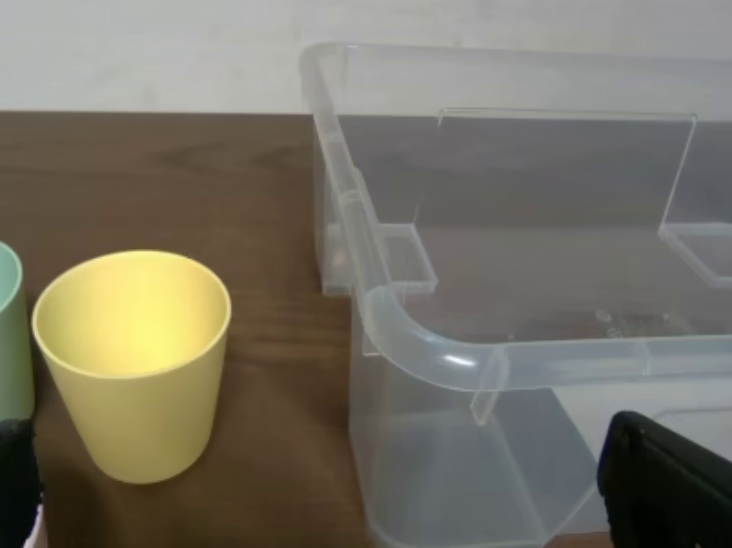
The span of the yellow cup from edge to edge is 3 in.
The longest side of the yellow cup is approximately 4 in.
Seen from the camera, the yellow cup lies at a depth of 11 in.
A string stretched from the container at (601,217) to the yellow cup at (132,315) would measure 14 in.
